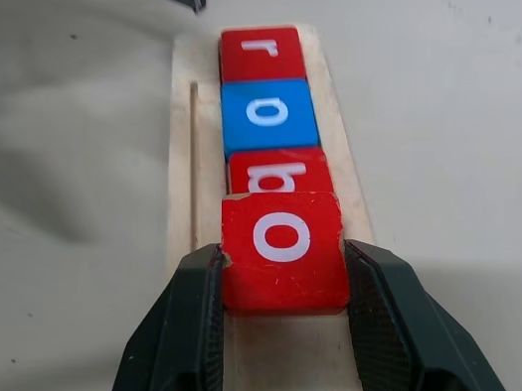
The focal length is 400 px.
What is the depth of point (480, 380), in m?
0.058
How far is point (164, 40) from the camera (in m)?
0.174
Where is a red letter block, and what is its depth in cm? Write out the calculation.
Position in the image: (281, 236)
Opposite edges: (226, 254), (341, 251)
Span in pixels = √((341 − 226)² + (254 − 251)²) = 115 px
Actual span ≈ 2.8 cm
Distance = focal length × actual span ÷ span in pixels = 400 × 2.8 ÷ 115 = 9.7 cm
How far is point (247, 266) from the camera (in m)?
0.093
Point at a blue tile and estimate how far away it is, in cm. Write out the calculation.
Position in the image: (267, 114)
Opposite edges: (222, 120), (312, 109)
Span in pixels = √((312 − 222)² + (120 − 109)²) = 91 px
Actual span ≈ 3.2 cm
Distance = focal length × actual span ÷ span in pixels = 400 × 3.2 ÷ 91 = 14.1 cm
